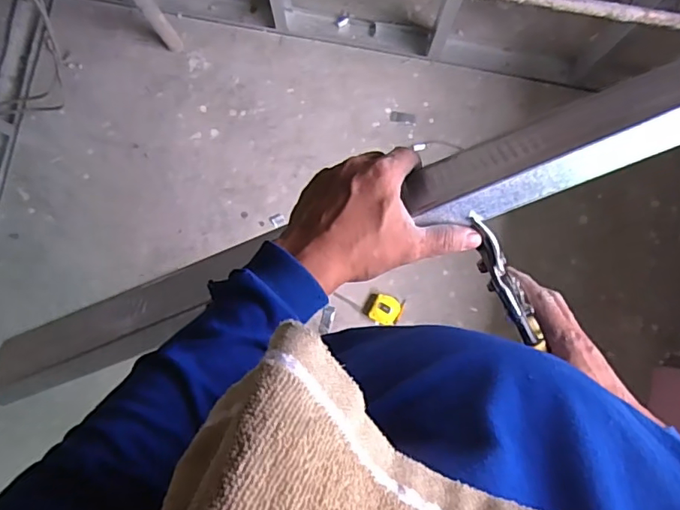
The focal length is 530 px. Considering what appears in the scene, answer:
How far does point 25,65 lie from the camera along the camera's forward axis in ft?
4.562

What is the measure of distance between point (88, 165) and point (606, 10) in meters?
1.191

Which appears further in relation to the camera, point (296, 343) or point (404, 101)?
point (404, 101)

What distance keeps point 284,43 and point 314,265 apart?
1153 mm

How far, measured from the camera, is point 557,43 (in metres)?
1.305

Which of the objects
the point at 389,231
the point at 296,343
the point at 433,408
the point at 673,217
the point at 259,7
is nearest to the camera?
the point at 296,343

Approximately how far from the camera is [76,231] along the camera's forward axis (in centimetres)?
134.1

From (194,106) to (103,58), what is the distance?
306 millimetres

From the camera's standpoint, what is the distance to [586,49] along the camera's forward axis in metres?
1.287

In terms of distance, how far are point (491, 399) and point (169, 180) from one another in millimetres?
1233

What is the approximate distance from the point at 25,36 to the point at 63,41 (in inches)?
3.76

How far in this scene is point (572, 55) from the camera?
4.298 ft

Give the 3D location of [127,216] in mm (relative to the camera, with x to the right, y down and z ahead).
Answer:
(-540, -99, 1348)

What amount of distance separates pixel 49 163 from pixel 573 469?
143.8cm

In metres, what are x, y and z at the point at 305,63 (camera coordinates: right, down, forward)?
(-0.091, -0.497, 1.371)

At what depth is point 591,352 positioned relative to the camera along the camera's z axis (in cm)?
44.0

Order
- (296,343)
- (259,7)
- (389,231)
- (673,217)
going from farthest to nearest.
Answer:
(259,7) > (673,217) > (389,231) > (296,343)

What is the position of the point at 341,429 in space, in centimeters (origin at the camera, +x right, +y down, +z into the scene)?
(0.1, 5.4, 16.3)

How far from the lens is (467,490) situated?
184 mm

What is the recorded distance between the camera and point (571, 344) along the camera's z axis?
44.2 cm

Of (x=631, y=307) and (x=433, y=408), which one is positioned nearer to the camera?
(x=433, y=408)

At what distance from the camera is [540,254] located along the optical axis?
4.153 ft

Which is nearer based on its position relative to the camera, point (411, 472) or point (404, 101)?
point (411, 472)
